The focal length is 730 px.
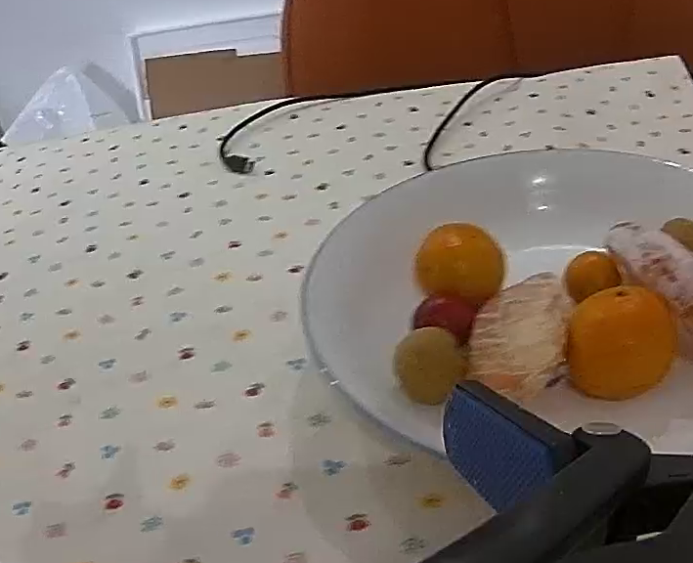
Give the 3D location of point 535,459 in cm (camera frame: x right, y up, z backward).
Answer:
(2.9, -2.7, -10.5)

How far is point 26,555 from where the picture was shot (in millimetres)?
229

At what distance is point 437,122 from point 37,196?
0.285 meters

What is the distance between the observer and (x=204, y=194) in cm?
44.7

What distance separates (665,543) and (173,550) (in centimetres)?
19.5

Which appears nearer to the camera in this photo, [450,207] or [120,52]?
[450,207]

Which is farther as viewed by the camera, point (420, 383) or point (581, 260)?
point (581, 260)

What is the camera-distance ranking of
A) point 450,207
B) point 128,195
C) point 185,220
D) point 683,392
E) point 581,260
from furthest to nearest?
point 128,195
point 185,220
point 450,207
point 581,260
point 683,392

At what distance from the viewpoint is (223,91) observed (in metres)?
1.712

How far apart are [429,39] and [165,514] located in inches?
21.00

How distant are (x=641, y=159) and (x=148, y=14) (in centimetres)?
161.3

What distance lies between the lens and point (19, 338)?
34.2cm

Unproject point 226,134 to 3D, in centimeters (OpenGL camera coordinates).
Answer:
(-8.7, 10.8, -52.3)

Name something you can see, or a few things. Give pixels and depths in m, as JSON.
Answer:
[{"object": "white bowl", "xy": [558, 174], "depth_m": 0.345}]

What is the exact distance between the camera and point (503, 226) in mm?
341

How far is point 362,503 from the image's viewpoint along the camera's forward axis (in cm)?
24.1

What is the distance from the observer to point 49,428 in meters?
0.285

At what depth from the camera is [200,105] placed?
68.05 inches
